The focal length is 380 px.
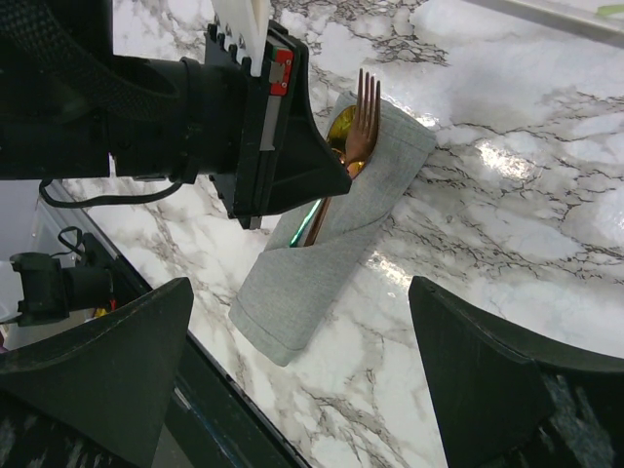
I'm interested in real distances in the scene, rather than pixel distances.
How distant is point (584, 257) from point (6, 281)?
22.13 inches

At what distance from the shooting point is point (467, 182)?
0.284 m

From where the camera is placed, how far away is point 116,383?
93 mm

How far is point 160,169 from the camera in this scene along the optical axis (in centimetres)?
18.2

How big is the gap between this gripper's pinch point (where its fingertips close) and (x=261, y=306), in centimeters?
22.8

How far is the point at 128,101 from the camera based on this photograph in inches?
5.59

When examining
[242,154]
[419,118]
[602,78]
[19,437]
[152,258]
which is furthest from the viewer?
[152,258]

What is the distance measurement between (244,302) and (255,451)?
0.174 meters

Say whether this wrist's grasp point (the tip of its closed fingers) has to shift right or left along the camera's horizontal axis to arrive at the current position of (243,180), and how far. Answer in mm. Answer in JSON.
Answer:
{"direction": "left", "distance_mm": 30}

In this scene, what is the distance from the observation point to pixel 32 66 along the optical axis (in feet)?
0.363

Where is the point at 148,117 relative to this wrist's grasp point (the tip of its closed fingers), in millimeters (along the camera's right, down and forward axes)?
(-61, -68, 5)

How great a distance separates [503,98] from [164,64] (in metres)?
0.225

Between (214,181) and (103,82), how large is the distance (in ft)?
0.359

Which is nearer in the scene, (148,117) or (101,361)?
(101,361)

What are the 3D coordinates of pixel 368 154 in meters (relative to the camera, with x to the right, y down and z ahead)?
(0.042, -0.064, 0.299)

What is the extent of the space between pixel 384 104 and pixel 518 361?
268mm

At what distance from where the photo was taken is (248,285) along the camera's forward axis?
1.245 ft

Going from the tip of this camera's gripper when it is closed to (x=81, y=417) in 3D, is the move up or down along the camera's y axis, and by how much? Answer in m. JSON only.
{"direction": "down", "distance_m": 0.019}

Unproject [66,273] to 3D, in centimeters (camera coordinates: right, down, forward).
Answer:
(-33.6, 5.1, 51.4)

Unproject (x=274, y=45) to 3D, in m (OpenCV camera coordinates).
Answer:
(-0.018, -0.083, 0.166)

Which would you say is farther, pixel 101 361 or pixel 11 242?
pixel 11 242

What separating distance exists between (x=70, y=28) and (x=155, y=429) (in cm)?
11.7

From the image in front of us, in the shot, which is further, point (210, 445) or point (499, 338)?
point (210, 445)

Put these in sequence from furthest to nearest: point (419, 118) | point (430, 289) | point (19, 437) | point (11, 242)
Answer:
point (11, 242) > point (419, 118) > point (430, 289) > point (19, 437)

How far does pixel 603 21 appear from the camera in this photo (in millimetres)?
233

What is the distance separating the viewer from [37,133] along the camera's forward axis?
0.478 ft

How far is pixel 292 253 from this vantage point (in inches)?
13.54
